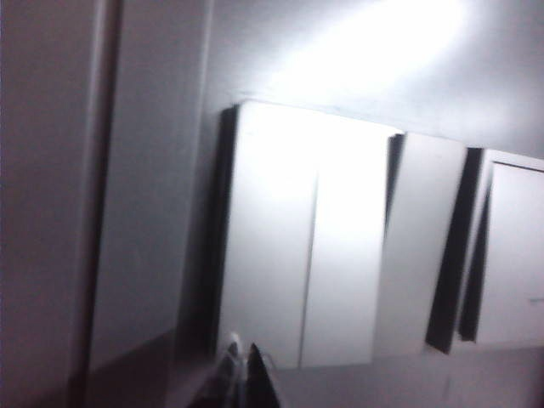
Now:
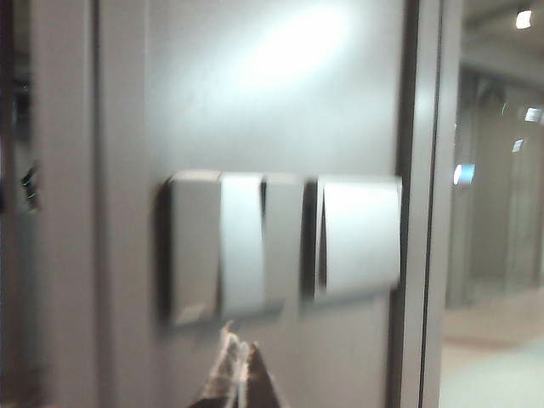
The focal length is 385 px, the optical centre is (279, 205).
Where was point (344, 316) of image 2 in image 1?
[487, 388]
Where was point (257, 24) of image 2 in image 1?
out of view
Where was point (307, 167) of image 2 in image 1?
[468, 127]
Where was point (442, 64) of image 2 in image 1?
out of view
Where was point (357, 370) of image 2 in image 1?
out of view
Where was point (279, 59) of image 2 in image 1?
out of view
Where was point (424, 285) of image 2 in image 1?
out of view
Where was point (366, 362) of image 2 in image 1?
out of view
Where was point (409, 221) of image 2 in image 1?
out of view
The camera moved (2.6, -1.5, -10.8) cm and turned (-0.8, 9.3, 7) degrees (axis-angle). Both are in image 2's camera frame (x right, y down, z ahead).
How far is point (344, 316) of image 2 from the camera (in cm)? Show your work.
Match in image 1: (487, 388)
Lens distortion: small
Without the rotation = (487, 388) rotated by (0.8, -9.3, -7) degrees = (430, 348)
Parallax in x = 430 − 344 = 86 px
Pixels from centre = 430 − 279 = 151 px
Depth = (focal length × move right − pixels from centre × move ahead) ÷ parallax = (385 × 2.6 − 151 × (-10.8)) ÷ 86 = (1001 − (-1630.8)) ÷ 86 = 2631.8 ÷ 86 = 30.6 cm
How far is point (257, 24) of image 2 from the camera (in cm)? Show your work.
Match in image 1: out of view, so can't triangulate
Depth by eye ≈ 24.6 cm
